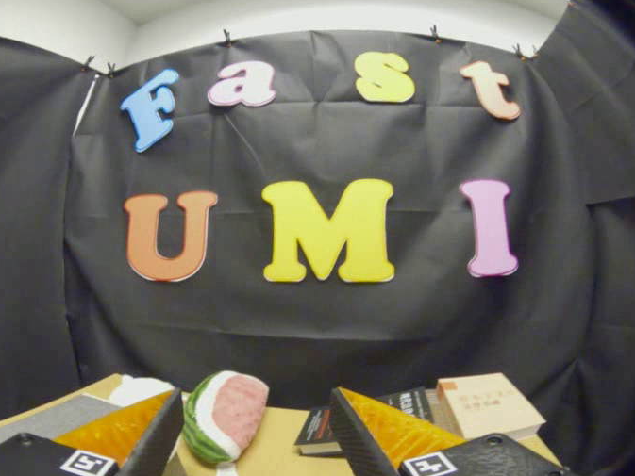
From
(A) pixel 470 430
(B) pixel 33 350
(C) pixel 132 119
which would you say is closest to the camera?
(A) pixel 470 430

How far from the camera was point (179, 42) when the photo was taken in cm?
104.2

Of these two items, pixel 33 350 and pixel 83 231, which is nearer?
pixel 33 350

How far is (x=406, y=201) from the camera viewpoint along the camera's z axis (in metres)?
0.806

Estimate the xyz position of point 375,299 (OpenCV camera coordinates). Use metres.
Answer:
(0.154, 0.181, 0.774)

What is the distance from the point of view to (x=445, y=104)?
0.818 metres

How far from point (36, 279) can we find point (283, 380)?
0.933 m

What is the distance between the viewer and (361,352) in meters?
0.747

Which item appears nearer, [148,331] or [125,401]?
[125,401]

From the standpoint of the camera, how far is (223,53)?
96.9 cm

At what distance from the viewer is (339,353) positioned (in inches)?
29.57

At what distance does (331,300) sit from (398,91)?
76.6 cm

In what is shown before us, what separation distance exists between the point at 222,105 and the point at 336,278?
0.763 m

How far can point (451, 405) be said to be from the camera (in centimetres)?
42.4

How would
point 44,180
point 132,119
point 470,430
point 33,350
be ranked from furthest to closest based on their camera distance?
point 132,119 > point 44,180 > point 33,350 > point 470,430

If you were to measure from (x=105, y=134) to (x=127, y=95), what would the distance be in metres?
0.235

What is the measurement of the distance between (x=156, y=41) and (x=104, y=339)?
1.659 meters

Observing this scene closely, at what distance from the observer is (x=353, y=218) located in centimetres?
81.5

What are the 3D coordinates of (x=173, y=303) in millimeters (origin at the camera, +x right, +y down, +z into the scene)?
(-430, 227, 821)

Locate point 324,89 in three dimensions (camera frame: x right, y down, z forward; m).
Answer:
(0.041, -0.560, 0.887)

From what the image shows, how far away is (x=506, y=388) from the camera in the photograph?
1.434ft

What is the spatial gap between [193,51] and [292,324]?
128.4 cm

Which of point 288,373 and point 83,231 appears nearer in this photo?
point 288,373
